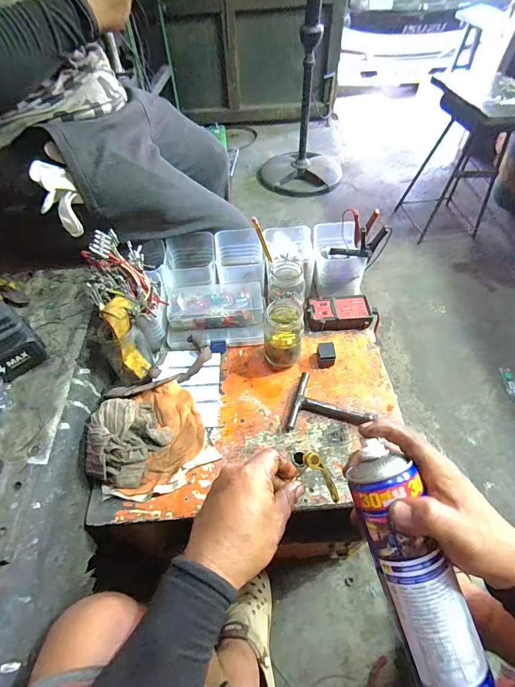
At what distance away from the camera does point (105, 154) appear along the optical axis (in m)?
0.559

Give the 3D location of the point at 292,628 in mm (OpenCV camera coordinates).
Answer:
(73, 604, 757)

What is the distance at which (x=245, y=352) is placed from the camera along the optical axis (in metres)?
0.607

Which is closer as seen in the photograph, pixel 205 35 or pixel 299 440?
pixel 299 440

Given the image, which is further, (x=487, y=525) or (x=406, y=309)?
(x=406, y=309)

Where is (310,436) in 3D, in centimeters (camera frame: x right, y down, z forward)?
(7.6, 13.4, 51.4)

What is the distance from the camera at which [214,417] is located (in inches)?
20.97

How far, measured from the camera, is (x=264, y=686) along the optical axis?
63.9 cm

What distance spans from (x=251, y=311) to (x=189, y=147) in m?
0.468

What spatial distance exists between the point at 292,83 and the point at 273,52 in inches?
6.96

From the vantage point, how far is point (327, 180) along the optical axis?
5.840 ft

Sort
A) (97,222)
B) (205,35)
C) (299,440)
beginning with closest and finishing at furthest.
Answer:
(299,440) → (97,222) → (205,35)

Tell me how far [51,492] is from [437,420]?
967 mm

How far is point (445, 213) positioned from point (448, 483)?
1.728 metres

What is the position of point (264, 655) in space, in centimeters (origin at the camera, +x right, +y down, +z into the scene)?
(1.4, 58.0, 66.4)

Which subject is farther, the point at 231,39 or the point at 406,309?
the point at 231,39

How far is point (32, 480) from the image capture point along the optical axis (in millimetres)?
405

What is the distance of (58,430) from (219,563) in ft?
0.906

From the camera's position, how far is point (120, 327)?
487 millimetres

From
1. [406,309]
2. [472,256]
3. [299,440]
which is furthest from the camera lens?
[472,256]

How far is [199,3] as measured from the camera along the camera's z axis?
174.3 cm

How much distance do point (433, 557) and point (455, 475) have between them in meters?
0.070

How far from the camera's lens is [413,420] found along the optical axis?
1005 mm
